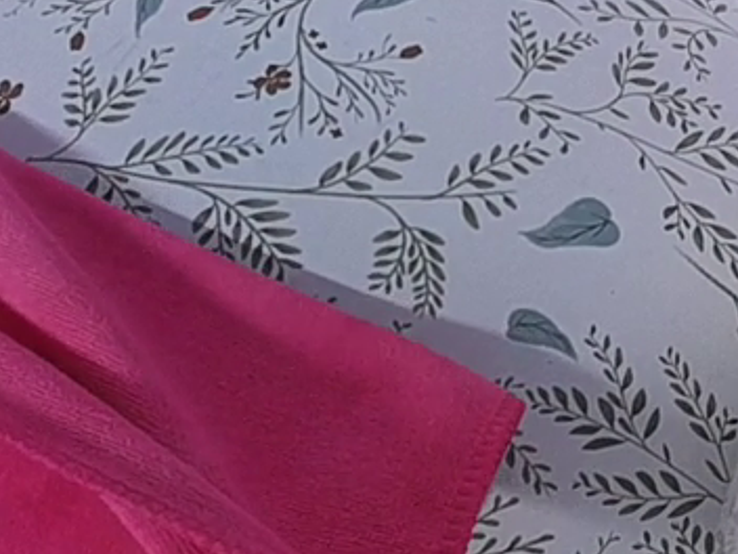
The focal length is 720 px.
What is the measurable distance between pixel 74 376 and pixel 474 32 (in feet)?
0.60

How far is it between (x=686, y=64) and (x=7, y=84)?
0.869ft

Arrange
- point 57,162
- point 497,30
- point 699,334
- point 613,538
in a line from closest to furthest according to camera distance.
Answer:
1. point 613,538
2. point 699,334
3. point 57,162
4. point 497,30

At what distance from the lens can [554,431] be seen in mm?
197

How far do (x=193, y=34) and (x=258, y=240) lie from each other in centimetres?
9.3

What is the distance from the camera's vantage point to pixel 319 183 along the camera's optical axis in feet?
0.75

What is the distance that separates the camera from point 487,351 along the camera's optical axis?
207mm

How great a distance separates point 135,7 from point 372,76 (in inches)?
4.05

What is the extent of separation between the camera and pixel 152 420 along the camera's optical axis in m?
0.19

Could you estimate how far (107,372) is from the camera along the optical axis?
7.52 inches

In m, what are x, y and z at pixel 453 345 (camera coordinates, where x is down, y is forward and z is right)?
(0.020, 0.207, 0.025)

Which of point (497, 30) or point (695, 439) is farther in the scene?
point (497, 30)

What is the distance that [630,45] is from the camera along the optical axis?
25.4cm

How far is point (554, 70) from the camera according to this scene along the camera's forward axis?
9.76 inches

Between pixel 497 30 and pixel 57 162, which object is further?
pixel 497 30

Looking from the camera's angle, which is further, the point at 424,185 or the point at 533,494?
the point at 424,185

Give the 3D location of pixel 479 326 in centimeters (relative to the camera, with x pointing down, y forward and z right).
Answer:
(1.5, 20.9, 3.3)

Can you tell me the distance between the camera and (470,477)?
18.6cm

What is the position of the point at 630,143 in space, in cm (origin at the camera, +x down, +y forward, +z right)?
(-4.6, 23.5, 9.1)

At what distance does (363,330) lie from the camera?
0.665 feet

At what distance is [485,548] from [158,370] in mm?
104

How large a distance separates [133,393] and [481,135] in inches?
5.46

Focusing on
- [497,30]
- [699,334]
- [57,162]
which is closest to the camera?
[699,334]
